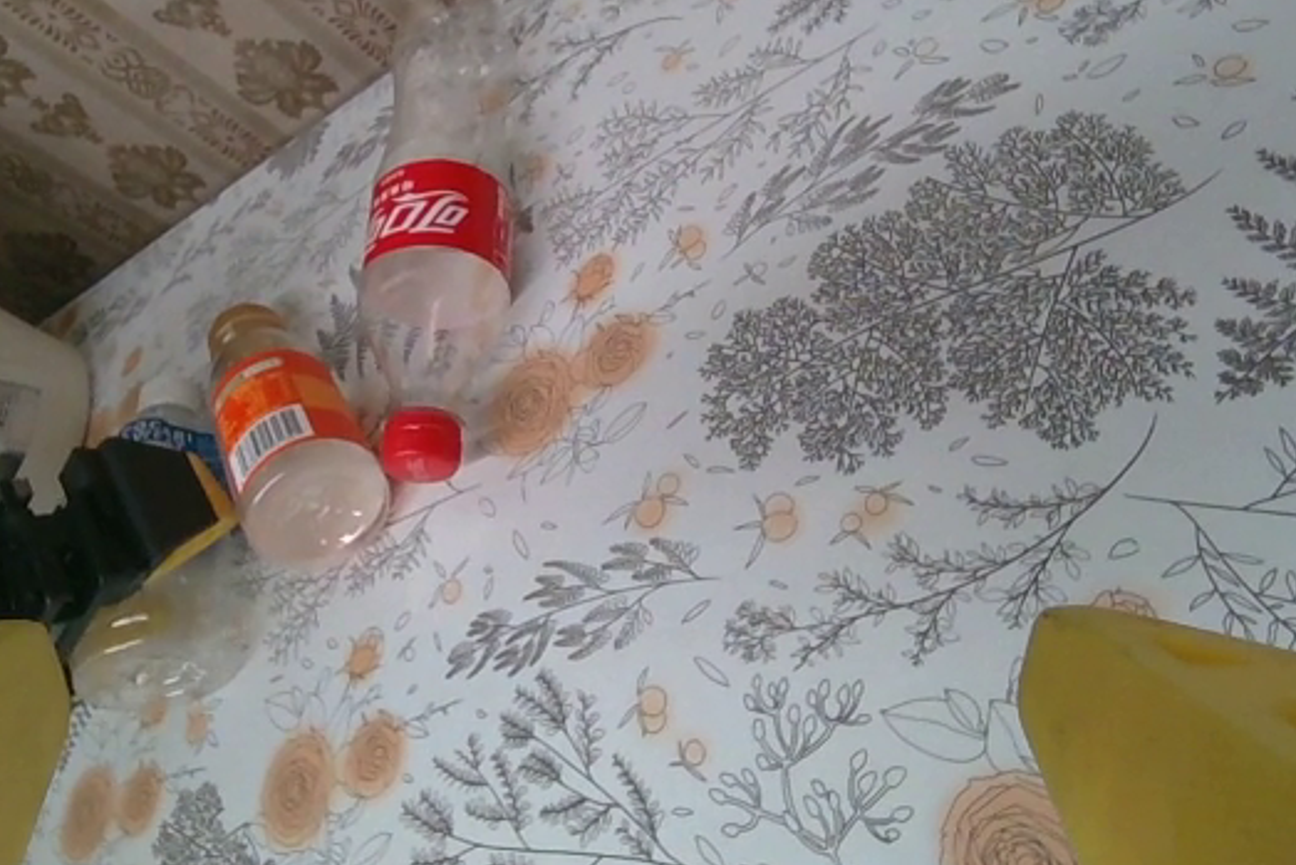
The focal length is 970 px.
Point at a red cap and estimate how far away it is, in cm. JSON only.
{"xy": [420, 447], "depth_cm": 35.3}
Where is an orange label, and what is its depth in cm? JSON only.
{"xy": [278, 402], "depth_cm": 39.5}
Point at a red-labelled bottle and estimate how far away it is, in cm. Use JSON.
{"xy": [437, 256], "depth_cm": 38.2}
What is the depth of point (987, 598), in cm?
24.8
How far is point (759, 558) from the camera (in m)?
0.29
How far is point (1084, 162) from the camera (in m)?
0.28
